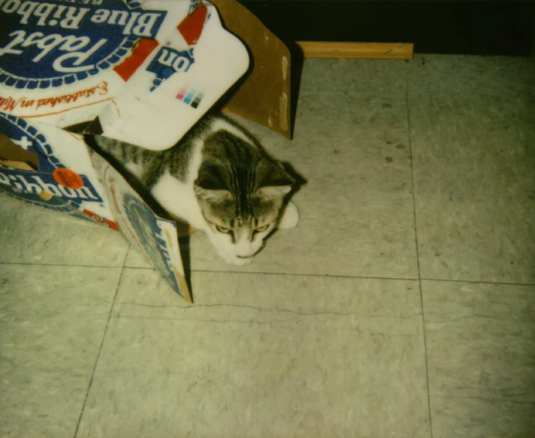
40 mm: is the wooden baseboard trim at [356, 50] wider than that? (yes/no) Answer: No
